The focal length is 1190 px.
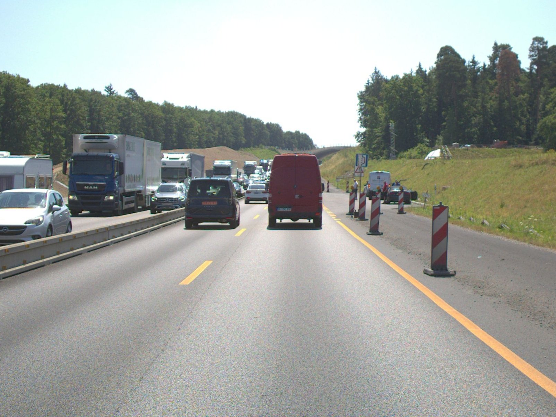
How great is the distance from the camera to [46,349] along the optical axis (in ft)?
37.0

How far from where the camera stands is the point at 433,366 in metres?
10.4

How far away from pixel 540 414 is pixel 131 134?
173ft

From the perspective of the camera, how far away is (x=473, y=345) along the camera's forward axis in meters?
11.6

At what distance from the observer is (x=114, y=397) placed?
880cm

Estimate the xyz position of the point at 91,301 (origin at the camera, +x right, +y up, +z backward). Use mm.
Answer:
(-2491, -1227, -15935)

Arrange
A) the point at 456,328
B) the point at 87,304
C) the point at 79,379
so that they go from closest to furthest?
the point at 79,379 < the point at 456,328 < the point at 87,304

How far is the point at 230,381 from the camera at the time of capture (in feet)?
31.0

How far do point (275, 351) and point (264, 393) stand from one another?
231 centimetres

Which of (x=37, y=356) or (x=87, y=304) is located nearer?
(x=37, y=356)

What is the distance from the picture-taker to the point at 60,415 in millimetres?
8071

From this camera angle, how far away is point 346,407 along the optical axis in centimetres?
833

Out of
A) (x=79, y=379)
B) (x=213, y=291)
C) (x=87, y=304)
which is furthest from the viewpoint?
(x=213, y=291)

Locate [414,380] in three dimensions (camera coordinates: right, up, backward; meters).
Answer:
(1.09, -1.37, -9.51)

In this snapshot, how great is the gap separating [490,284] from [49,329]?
838 cm

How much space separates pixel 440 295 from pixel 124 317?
5099 millimetres

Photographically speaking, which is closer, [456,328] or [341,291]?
[456,328]

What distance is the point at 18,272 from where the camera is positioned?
19697mm

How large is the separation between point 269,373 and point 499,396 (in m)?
2.05

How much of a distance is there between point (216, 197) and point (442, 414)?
33.1m

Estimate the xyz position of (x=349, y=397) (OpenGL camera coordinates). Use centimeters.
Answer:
(53, -139, -880)

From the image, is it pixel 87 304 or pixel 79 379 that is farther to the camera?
pixel 87 304

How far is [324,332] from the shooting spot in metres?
12.6
